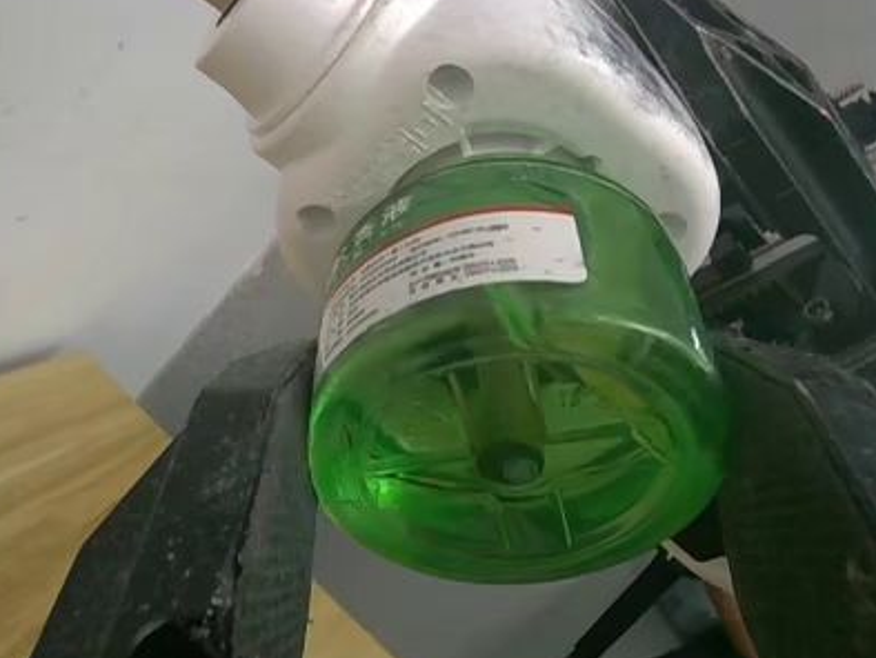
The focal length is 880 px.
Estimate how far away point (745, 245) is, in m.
0.128
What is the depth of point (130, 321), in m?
0.599
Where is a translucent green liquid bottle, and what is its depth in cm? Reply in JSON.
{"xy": [519, 421], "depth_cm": 8.9}
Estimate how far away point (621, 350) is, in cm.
8.1
